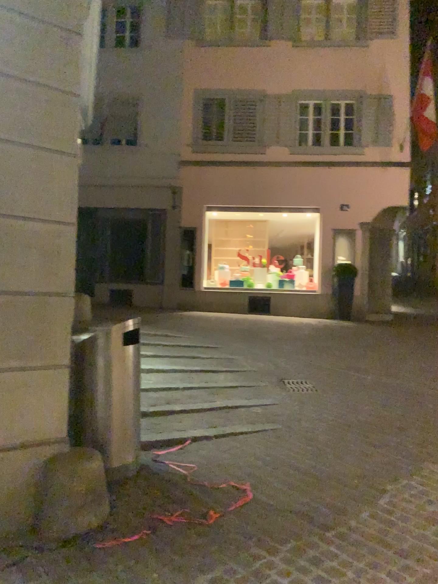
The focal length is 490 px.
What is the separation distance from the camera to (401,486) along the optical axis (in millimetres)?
3428

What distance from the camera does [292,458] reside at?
12.7 feet

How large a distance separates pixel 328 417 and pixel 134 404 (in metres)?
2.05

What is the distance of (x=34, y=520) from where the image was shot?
9.78 ft

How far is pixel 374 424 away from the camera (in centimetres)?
459

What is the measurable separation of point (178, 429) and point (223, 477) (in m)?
0.96

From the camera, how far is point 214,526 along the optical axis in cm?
294

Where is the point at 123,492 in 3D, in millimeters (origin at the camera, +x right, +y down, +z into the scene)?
(-660, 1441, 3381)

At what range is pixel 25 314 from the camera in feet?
10.1

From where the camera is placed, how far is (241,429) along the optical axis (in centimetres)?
449

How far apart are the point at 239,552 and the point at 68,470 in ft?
3.79

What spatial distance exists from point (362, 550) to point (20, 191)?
293 centimetres

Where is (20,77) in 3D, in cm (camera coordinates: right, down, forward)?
(-124, -131, 306)

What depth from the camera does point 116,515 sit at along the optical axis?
311 cm

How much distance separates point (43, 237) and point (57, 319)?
0.54 m

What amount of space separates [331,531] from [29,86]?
3312mm

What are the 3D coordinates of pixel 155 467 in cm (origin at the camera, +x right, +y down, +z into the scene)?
(-48, 140, 374)

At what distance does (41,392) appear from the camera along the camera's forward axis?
3137 mm
